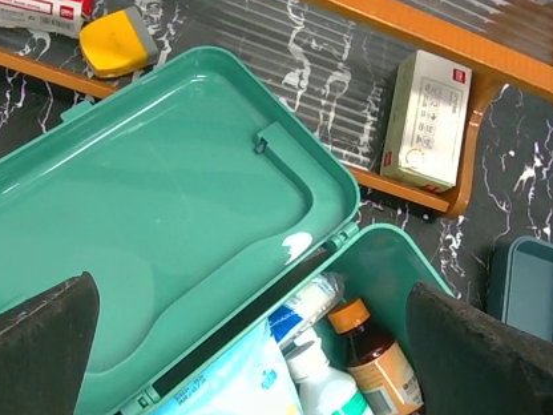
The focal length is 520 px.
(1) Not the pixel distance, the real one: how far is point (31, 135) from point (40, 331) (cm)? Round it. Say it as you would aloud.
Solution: Thirty-two centimetres
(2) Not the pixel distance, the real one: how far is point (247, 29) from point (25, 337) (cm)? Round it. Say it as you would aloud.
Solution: Forty-one centimetres
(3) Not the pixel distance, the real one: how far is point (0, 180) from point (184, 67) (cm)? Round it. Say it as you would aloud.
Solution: Fourteen centimetres
